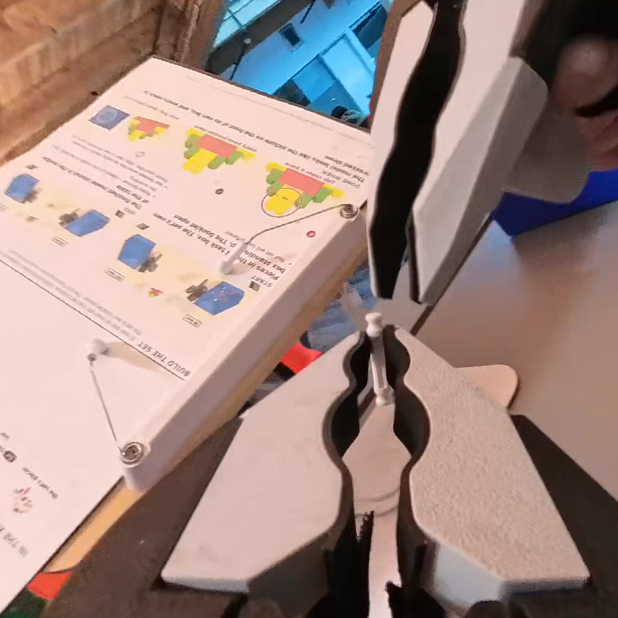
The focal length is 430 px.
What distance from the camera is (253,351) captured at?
25.8 centimetres

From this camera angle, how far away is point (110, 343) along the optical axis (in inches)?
11.58

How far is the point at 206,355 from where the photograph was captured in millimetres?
273

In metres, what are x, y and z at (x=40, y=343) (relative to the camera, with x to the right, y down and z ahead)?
(-0.164, 0.027, 0.304)

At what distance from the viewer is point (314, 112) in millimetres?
389

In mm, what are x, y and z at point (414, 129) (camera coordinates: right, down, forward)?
(38, -60, 157)

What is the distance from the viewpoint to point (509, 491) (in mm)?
68

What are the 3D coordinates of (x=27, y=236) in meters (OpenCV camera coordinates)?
(-0.197, -0.046, 0.366)

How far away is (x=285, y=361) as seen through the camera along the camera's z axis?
2.040m

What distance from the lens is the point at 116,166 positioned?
39.8 cm

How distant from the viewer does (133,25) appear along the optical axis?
229.27 inches

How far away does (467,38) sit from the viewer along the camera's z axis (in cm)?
12.9
